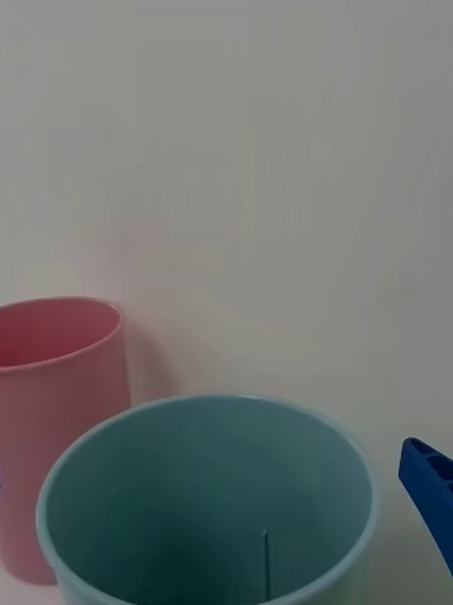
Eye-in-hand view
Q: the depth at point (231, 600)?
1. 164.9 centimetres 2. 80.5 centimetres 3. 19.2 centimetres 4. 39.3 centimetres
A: 4.
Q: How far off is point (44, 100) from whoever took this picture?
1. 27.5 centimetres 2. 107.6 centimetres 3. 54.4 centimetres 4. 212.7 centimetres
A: 3.
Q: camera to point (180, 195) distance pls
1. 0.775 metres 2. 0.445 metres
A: 2.
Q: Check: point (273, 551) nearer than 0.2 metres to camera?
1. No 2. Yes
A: 1.
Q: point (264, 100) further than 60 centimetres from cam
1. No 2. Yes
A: 1.
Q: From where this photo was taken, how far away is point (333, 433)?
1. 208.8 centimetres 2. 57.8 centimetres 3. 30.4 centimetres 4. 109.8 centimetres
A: 3.
